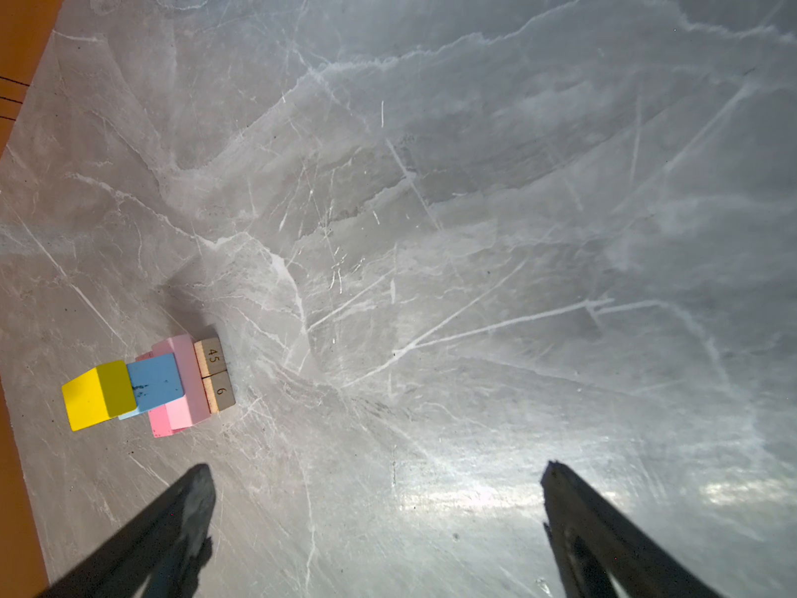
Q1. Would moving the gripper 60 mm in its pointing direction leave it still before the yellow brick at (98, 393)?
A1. Yes.

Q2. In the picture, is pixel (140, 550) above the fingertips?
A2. No.

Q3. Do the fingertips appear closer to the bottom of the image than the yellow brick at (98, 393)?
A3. Yes.

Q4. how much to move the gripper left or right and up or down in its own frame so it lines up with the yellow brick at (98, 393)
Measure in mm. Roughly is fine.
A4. left 162; down 51

